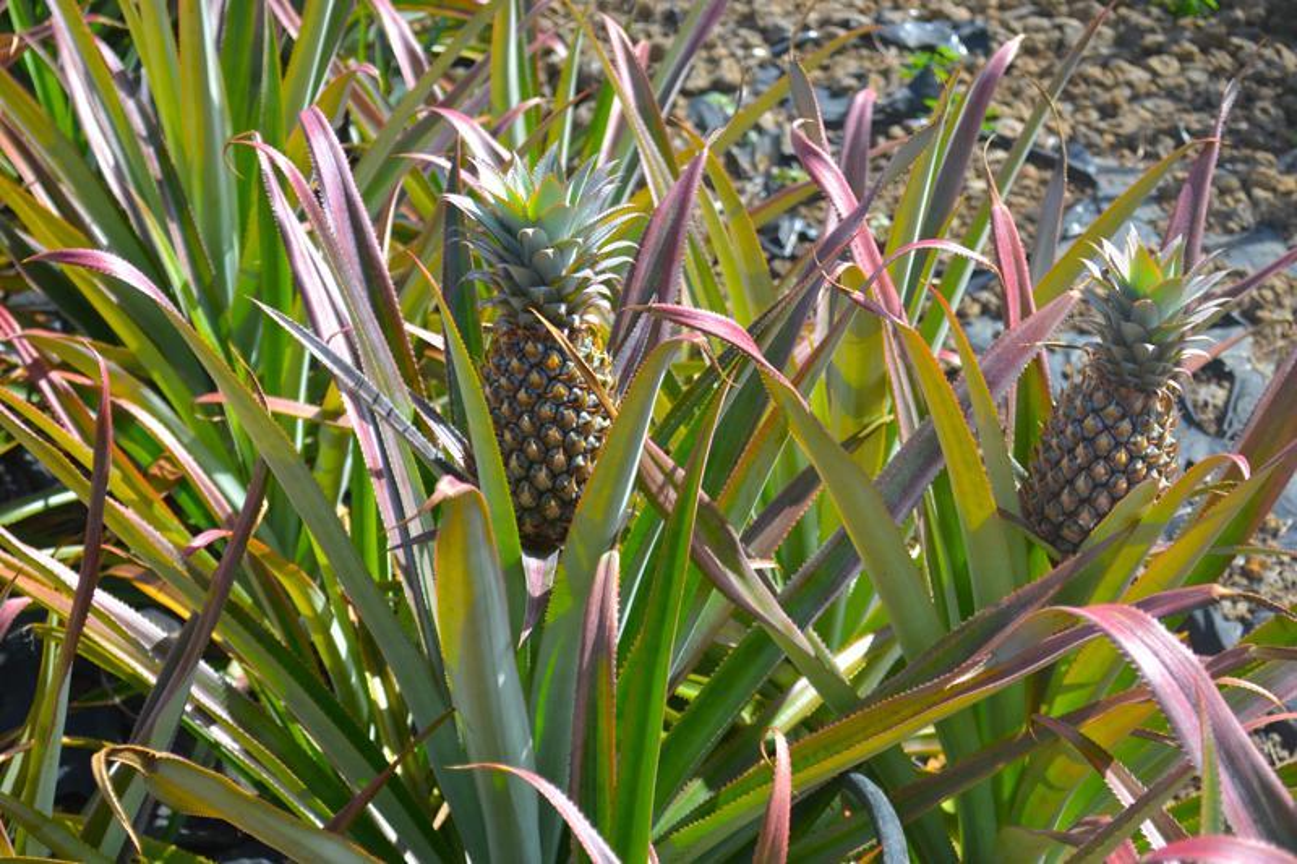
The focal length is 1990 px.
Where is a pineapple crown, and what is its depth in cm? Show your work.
Location: (548, 239)
Edges: (483, 161), (605, 320)
Apparent size = sqrt((605 - 483)^2 + (320 - 161)^2) = 200 px
True size ≈ 13.4 cm
Distance = focal length * true size / apparent size = 1990 * 13.4 / 200 = 133.3 cm
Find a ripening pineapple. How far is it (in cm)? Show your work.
Location: (521, 354)
Edges: (547, 551), (550, 153)
Apparent size = sqrt((550 - 547)^2 + (551 - 153)^2) = 398 px
True size ≈ 26.9 cm
Distance = focal length * true size / apparent size = 1990 * 26.9 / 398 = 134.5 cm
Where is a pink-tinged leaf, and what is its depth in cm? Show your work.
Location: (91, 526)
Edges: (55, 688), (101, 357)
Apparent size = sqrt((101 - 55)^2 + (688 - 357)^2) = 334 px
True size ≈ 21.1 cm
Distance = focal length * true size / apparent size = 1990 * 21.1 / 334 = 125.7 cm
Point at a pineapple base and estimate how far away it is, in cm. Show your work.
Location: (545, 423)
Edges: (539, 323), (550, 551)
Apparent size = sqrt((550 - 539)^2 + (551 - 323)^2) = 228 px
True size ≈ 15.5 cm
Distance = focal length * true size / apparent size = 1990 * 15.5 / 228 = 135.3 cm
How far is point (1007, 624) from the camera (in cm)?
131.2
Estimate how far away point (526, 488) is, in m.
1.362
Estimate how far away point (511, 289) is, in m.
1.338
